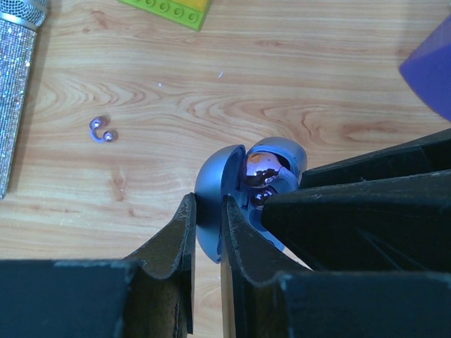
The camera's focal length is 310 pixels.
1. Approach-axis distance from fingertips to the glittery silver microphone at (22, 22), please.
22.7 cm.
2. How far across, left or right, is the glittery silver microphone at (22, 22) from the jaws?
Left by 19.0 cm.
